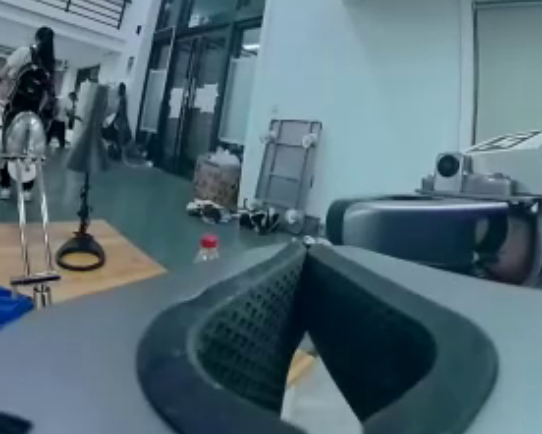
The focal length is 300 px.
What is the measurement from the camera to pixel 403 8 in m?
1.99

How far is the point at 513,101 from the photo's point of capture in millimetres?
1780

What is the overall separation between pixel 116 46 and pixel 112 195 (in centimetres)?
360.3

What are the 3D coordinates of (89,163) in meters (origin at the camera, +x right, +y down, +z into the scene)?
(-0.490, -0.112, 0.748)

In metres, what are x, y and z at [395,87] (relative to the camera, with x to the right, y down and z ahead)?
(1.074, -1.055, 2.220)

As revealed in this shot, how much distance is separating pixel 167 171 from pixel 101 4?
3.50 meters

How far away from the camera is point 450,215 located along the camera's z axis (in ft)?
0.45

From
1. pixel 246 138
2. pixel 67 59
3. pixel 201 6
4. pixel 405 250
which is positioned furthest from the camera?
pixel 67 59

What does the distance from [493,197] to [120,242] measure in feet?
3.58

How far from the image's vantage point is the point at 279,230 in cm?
281.9

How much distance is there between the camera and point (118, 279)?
0.81m

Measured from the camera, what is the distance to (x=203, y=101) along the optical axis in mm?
4063

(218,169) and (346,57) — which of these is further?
(218,169)

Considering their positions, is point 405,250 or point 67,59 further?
point 67,59

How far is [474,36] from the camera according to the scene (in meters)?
1.76

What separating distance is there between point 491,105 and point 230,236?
246.7 centimetres

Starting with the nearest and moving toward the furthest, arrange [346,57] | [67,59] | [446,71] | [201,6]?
[446,71]
[346,57]
[201,6]
[67,59]

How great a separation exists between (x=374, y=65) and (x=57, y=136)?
17.478 feet

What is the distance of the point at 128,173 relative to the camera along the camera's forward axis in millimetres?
4237

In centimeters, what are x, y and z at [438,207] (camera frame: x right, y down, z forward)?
(8.1, -0.1, 13.6)

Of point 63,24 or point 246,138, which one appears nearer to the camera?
point 246,138

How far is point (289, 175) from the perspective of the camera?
291.7 cm

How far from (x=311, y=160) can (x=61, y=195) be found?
8.553ft
